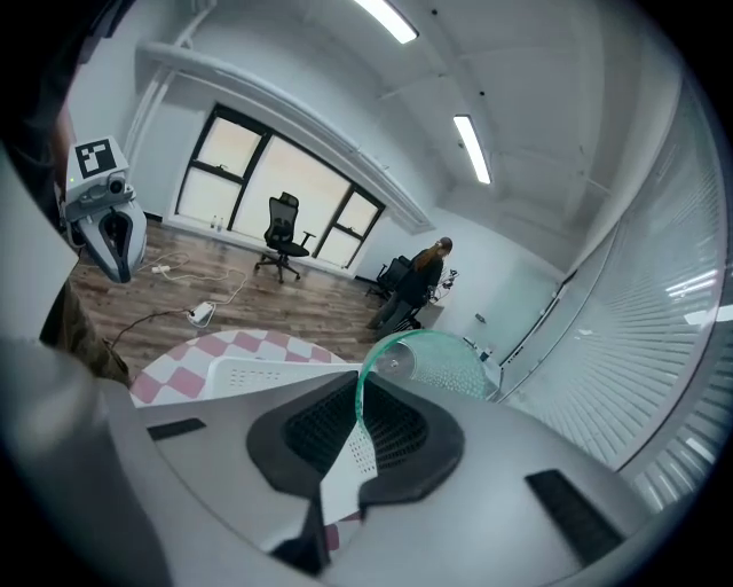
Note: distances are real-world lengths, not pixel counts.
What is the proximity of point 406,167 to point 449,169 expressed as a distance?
1.248 meters

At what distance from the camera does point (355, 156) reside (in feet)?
7.116

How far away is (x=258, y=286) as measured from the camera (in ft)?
6.362

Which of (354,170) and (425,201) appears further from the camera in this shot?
(425,201)

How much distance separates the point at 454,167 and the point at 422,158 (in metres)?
0.836

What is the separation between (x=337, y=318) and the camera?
2.355m

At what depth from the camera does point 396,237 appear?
13.553 feet

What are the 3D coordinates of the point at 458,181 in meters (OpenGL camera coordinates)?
(2.361, 2.619, -3.524)

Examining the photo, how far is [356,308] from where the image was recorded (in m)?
2.917

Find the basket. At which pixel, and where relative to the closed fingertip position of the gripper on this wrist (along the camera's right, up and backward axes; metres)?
(275, 373), offset (-0.155, -0.105, -0.176)

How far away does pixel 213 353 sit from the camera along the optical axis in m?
0.397

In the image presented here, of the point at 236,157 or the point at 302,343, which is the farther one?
the point at 236,157

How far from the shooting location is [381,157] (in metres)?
2.638

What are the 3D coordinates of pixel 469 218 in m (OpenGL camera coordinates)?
(2.334, 1.535, -3.284)

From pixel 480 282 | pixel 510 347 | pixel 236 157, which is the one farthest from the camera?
pixel 480 282

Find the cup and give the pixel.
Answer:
[441, 367]

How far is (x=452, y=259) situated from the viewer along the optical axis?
3.398 metres

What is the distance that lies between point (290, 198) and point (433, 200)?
3265 mm

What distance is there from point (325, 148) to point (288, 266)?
1.855 meters
